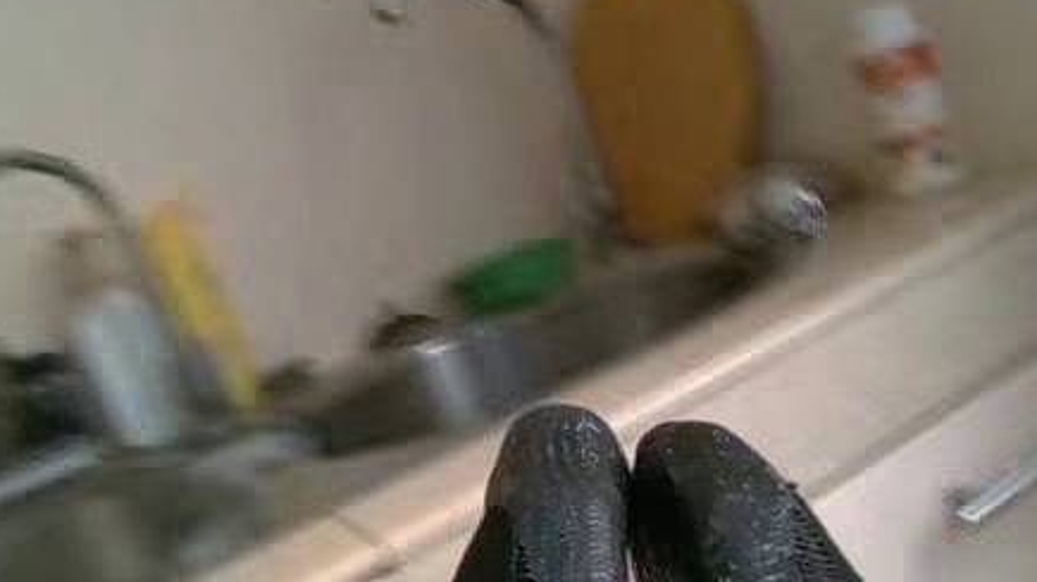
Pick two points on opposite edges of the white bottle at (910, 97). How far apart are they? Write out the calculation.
Actual size: about 5.2 cm
Endpoints: (870, 109), (942, 89)
Apparent size = sqrt((942 - 870)^2 + (109 - 89)^2) = 75 px
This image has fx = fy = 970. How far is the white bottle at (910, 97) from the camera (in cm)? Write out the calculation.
Distance from the camera = focal length * actual size / apparent size = 970 * 5.2 / 75 = 67.3 cm
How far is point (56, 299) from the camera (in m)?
0.840
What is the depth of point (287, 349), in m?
0.926
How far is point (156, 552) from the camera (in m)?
0.740
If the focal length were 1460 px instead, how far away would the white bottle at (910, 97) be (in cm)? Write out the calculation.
Distance from the camera = focal length * actual size / apparent size = 1460 * 5.2 / 75 = 101.2 cm
